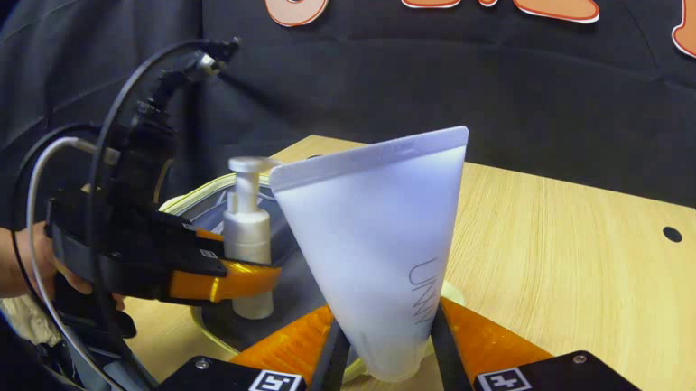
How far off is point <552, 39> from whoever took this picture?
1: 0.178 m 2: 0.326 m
2

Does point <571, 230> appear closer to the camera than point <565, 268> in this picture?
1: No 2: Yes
1

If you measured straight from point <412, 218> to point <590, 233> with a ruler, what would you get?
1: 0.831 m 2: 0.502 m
2

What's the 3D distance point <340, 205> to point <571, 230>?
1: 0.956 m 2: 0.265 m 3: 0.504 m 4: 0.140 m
3

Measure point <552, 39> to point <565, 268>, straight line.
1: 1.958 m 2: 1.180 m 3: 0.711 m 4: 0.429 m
4

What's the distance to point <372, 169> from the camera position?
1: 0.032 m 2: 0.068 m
2

